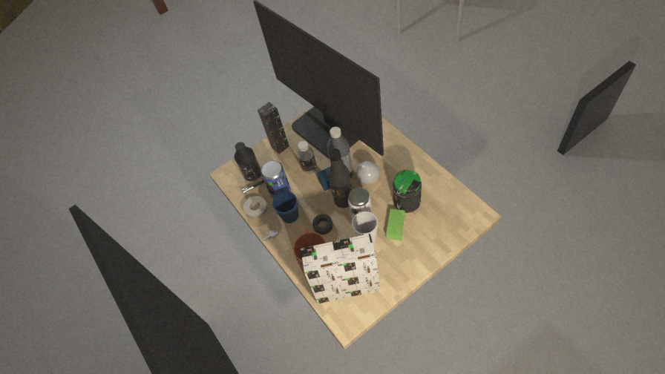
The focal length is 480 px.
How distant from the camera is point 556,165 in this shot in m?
2.44

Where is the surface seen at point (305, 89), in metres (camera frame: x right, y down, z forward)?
(-0.086, -0.309, 1.510)

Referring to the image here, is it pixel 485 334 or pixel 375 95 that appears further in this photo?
pixel 485 334

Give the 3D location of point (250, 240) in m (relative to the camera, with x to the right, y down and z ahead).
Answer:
(-0.417, 0.270, 2.424)

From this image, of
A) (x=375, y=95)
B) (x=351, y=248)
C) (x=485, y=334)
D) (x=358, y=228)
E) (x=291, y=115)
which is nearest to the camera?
(x=351, y=248)

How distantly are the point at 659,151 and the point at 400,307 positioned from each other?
155.5cm

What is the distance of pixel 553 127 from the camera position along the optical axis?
257.2cm

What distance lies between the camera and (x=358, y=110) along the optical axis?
4.364 ft

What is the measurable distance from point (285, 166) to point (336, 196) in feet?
0.81

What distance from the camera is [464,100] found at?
275.3 cm

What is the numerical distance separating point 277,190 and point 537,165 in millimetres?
1610

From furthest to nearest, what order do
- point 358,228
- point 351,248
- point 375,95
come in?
point 358,228, point 375,95, point 351,248

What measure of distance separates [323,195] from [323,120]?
291 mm

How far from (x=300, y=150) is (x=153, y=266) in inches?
54.45

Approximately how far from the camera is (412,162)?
1.47 metres

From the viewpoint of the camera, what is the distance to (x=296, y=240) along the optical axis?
1.26 meters

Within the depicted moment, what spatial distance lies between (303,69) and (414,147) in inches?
16.50

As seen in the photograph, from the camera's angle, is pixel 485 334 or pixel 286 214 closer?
pixel 286 214

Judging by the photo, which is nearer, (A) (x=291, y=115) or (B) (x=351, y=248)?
(B) (x=351, y=248)

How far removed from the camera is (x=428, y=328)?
2.07m

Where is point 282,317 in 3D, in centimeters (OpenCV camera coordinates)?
(-22.9, 59.7, 218.1)

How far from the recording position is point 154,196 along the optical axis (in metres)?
2.65

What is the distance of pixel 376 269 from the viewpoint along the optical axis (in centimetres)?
114.4
